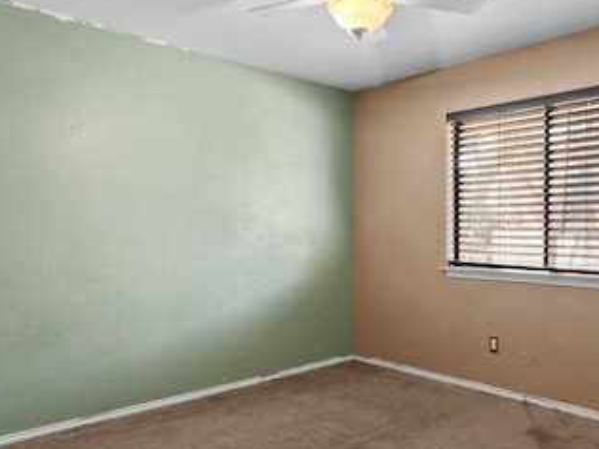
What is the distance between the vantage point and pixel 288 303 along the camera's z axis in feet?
15.0

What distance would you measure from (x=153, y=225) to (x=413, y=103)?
7.28 ft

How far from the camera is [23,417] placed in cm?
337

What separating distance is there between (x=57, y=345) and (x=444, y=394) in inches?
99.4

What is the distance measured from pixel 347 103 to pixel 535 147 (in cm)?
188

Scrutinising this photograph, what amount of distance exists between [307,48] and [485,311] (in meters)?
2.26

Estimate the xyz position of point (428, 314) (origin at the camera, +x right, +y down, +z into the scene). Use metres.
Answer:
(1.06, 0.73, 4.33)

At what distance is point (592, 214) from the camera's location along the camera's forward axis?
3310mm

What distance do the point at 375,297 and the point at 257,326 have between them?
1084 mm

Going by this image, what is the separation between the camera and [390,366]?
4.62 m

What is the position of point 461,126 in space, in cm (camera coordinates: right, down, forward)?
(126, -75, 416)

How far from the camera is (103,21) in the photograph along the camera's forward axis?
11.8 feet

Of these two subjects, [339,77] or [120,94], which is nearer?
[120,94]

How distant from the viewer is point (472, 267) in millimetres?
4049

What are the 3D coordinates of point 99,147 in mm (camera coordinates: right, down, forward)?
(-1206, -472, 3667)

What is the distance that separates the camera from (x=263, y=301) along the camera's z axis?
4411mm

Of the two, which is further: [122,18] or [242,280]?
[242,280]

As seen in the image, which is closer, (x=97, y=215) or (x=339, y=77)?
(x=97, y=215)

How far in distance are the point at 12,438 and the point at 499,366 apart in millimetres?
3064

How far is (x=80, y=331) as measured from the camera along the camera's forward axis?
3.59m

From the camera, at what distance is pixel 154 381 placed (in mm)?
3867
